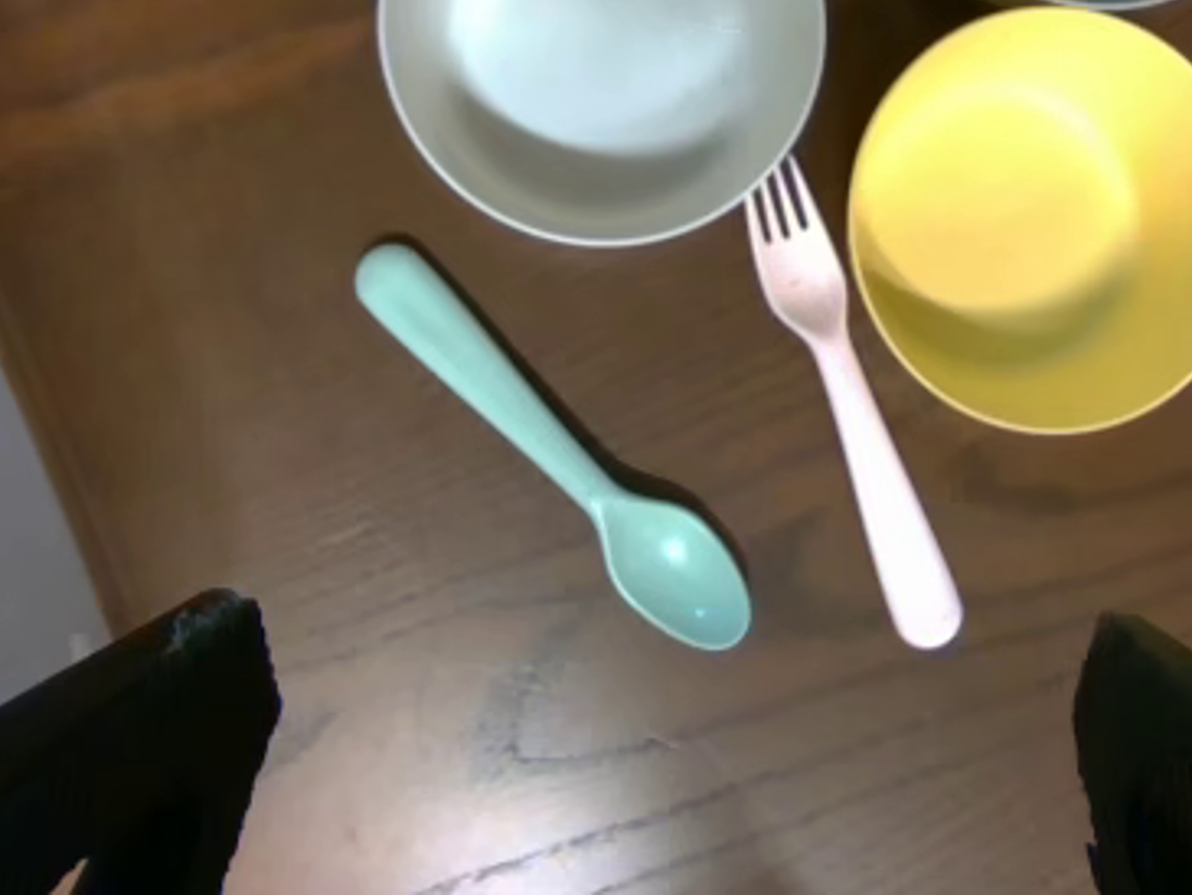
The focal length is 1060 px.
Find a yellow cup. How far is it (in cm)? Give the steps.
Location: (1049, 178)
Edges: (1053, 11), (1053, 432)
Apparent size = 432 − 11 = 421 px
Real size ≈ 12.1 cm
Distance = focal length × real size / apparent size = 1060 × 12.1 / 421 = 30.5 cm
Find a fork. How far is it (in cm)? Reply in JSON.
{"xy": [788, 236], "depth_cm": 33.0}
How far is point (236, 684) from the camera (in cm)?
9.0
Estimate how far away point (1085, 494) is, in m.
0.340
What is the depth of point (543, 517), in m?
0.326
